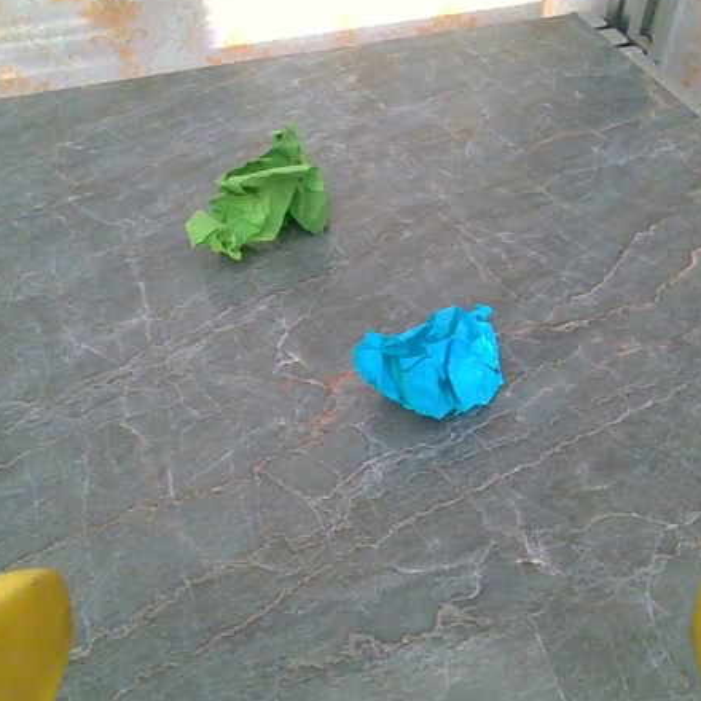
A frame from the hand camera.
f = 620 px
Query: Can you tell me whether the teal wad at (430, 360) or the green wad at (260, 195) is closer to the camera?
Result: The teal wad
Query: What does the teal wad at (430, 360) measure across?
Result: 1.1 inches
